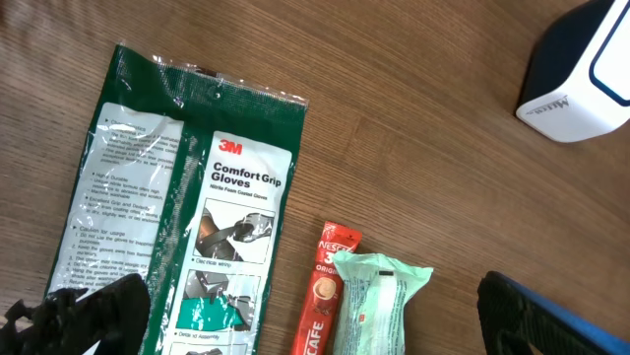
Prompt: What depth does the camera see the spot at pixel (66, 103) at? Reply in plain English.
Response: Approximately 20.2 cm.

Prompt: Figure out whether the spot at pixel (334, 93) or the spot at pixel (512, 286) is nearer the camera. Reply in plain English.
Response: It's the spot at pixel (512, 286).

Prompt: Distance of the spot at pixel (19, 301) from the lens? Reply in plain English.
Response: Around 19.0 cm.

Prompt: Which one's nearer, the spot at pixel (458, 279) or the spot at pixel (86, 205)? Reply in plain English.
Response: The spot at pixel (86, 205), by the look of it.

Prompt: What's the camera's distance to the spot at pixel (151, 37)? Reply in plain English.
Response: Approximately 22.1 cm.

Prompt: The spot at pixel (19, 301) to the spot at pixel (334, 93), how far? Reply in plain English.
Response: Roughly 25.3 cm.

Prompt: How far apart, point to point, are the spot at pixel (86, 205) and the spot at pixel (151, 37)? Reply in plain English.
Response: Around 12.1 cm.

